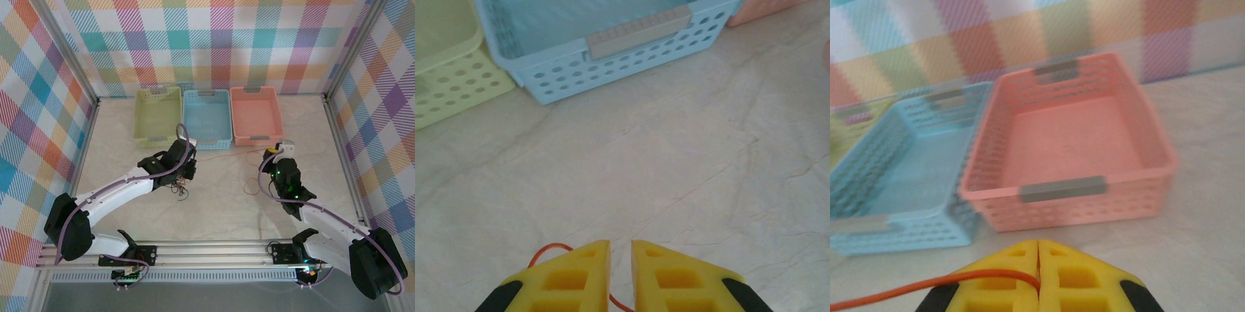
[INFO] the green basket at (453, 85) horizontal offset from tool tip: Left by 13.9 cm
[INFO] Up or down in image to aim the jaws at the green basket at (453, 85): Up
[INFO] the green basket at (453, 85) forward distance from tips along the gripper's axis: 15.0 cm
